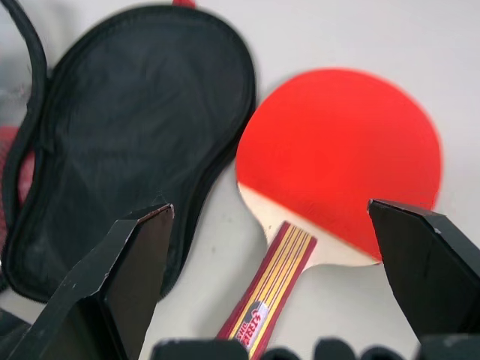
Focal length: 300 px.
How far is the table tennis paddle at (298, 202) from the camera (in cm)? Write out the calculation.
Physical size ~ 12.9 cm
Edges: (239, 144), (363, 265)
Apparent size = sqrt((363 - 239)**2 + (265 - 144)**2) = 173 px
Distance from the camera = focal length * physical size / apparent size = 300 * 12.9 / 173 = 22.4 cm
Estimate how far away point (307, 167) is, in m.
0.235
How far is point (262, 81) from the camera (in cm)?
27.2
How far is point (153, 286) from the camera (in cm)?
8.2
